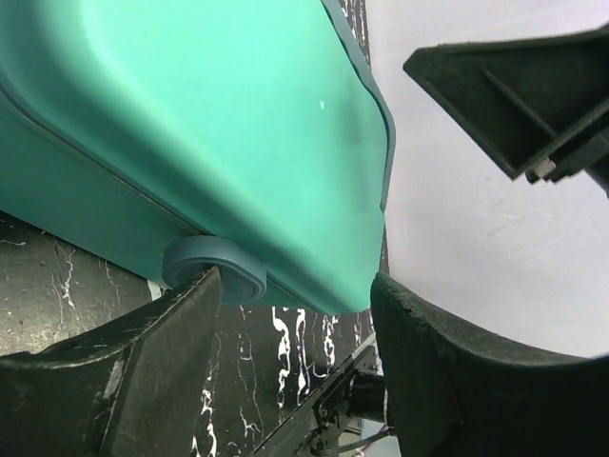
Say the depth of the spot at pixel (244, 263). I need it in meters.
0.148
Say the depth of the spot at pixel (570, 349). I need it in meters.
0.637
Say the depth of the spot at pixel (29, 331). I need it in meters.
0.203
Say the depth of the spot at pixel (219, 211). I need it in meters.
0.132
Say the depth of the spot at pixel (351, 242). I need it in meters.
0.200
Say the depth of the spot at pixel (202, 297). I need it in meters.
0.123
